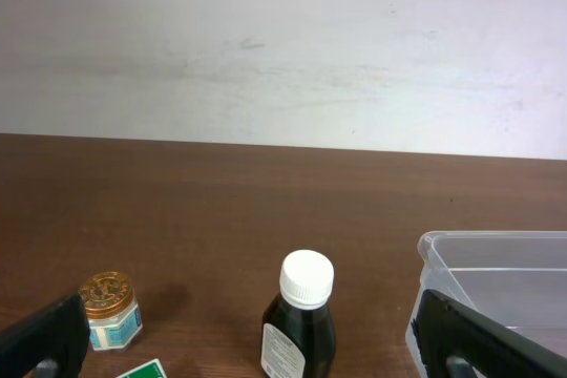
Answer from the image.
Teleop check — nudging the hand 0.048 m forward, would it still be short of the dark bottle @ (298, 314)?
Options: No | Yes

Yes

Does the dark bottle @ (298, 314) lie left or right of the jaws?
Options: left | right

right

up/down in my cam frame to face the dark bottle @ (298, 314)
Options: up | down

down

